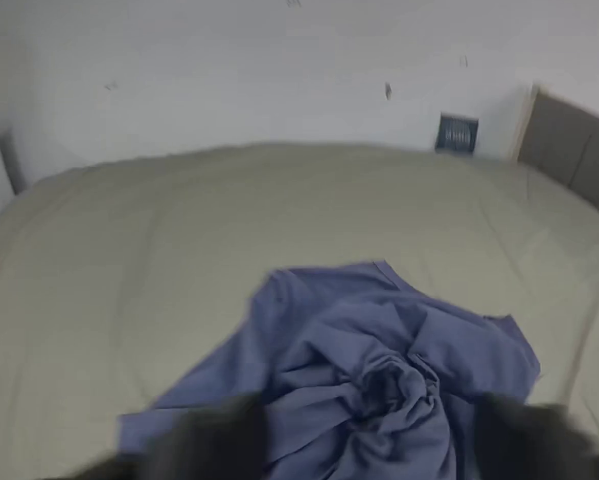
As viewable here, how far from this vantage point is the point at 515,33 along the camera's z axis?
73.3 cm

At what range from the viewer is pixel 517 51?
0.78 meters

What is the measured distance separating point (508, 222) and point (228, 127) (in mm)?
928

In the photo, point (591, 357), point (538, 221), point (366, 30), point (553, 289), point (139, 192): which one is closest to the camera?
point (591, 357)

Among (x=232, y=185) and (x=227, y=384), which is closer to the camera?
(x=227, y=384)

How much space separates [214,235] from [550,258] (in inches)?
26.95

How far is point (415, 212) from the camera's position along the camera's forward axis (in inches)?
23.30

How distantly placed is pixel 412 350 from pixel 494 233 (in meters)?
0.41

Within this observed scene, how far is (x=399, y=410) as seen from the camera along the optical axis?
0.23m

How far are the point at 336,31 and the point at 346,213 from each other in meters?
0.67

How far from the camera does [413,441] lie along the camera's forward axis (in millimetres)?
205

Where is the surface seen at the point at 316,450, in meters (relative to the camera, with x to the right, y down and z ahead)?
(0.006, 0.191, 0.220)

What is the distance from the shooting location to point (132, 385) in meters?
0.29

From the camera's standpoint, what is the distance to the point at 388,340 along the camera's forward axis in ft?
1.00

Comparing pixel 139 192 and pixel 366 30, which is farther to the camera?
pixel 366 30

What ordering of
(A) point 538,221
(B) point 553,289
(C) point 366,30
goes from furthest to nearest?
(C) point 366,30
(A) point 538,221
(B) point 553,289

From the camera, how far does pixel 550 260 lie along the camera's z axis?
44.5 centimetres

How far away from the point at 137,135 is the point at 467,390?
1.21 metres

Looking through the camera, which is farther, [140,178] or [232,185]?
[140,178]

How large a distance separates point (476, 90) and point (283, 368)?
3.856 feet

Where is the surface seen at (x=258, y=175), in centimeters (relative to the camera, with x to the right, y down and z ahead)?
(-10.9, -16.5, 74.4)

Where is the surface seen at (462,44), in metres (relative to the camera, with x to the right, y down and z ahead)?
(0.542, -0.746, 0.798)

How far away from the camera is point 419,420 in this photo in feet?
0.71
